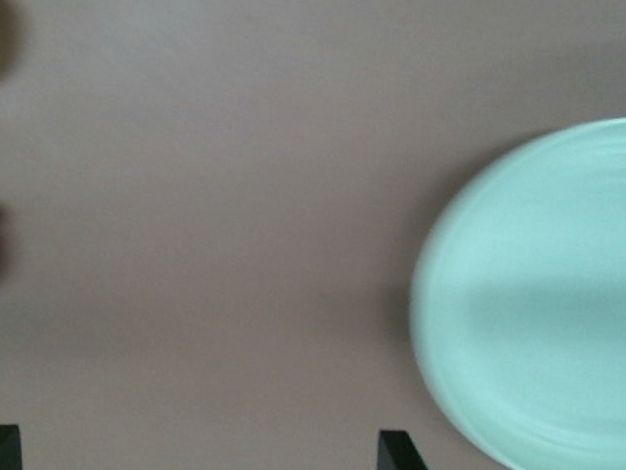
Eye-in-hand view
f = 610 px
**Question:** how far do I still have to push forward to be even with the pale green plate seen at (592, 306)
I need it in centimetres.
**Answer:** That'd be 18.8 centimetres.

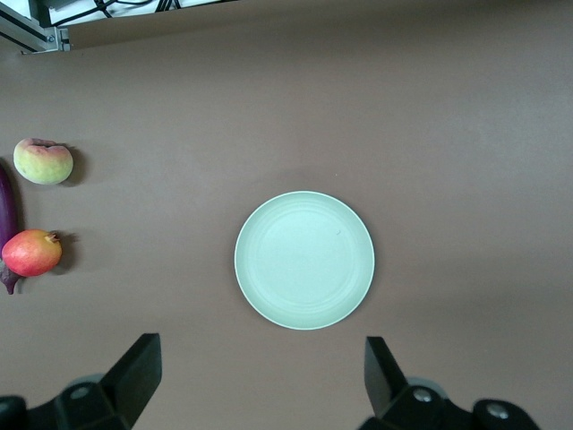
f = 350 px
**Question:** how far do I still have to push forward to be even with the green plate seen at (304, 260)
I need it in centimetres.
**Answer:** That'd be 41.0 centimetres.

